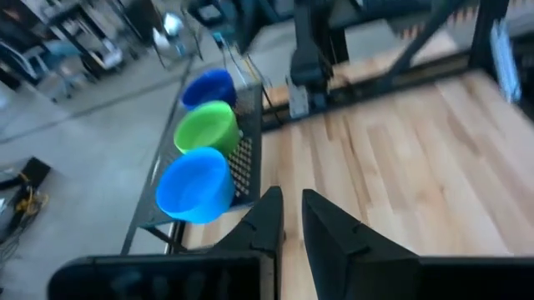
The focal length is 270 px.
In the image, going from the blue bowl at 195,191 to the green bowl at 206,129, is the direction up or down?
up
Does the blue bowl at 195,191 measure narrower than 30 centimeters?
yes
